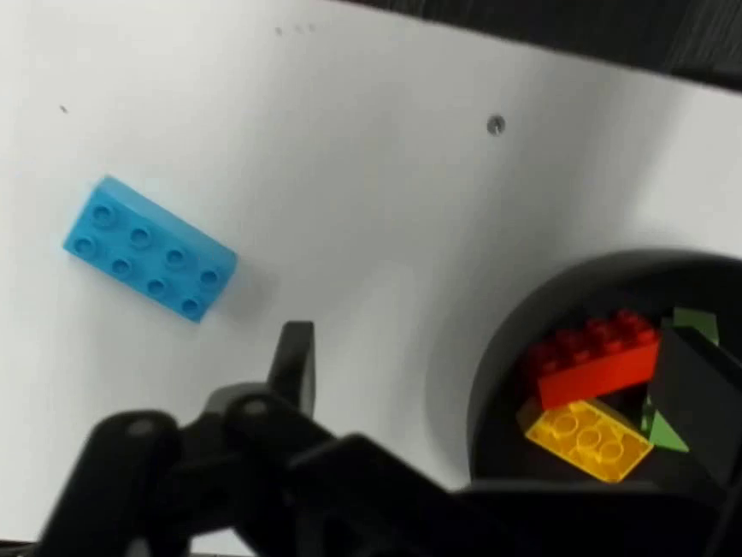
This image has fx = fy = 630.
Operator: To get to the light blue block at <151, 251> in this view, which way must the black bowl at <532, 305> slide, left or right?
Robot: left
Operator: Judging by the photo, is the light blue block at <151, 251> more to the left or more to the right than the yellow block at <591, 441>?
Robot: left
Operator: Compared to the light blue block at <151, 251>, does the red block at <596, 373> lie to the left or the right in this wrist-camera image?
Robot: right
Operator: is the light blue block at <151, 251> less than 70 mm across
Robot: Yes
